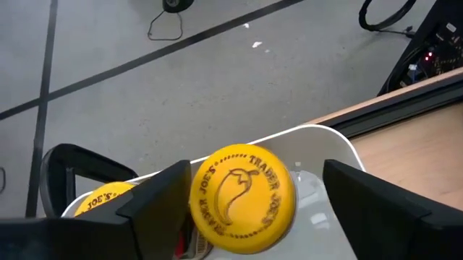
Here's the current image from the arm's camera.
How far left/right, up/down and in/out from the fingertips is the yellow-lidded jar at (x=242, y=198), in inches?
0.2 inches to the left, 0.3 inches down and 0.4 inches back
